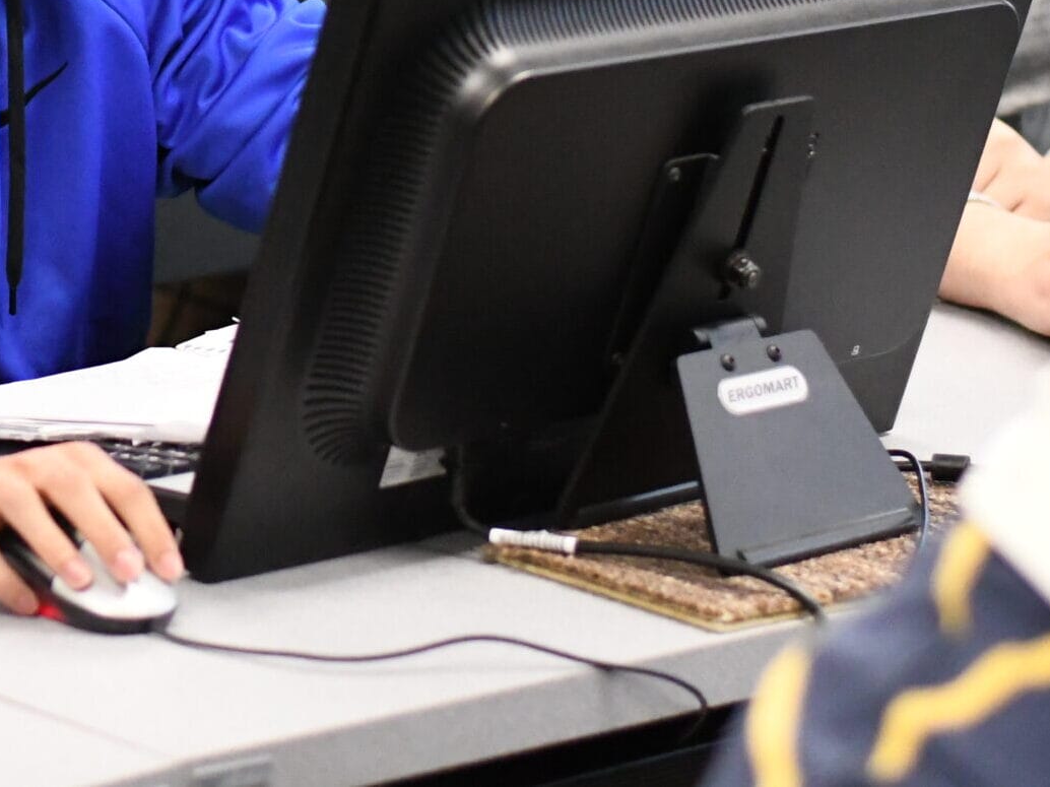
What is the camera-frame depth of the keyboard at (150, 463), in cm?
364.5
